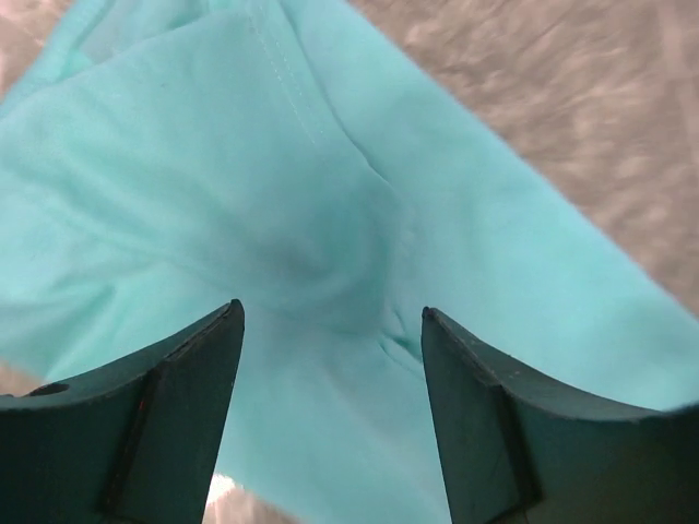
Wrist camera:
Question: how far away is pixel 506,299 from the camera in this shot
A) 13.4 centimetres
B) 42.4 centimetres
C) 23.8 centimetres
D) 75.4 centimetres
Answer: C

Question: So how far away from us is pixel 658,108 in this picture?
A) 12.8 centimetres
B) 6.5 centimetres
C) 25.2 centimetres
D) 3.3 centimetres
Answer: C

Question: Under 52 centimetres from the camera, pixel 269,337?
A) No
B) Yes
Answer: B

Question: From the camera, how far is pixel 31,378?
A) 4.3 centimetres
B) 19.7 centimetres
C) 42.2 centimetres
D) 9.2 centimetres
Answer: B

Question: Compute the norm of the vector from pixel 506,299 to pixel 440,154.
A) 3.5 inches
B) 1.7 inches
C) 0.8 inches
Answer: A

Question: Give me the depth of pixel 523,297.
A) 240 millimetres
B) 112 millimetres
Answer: A

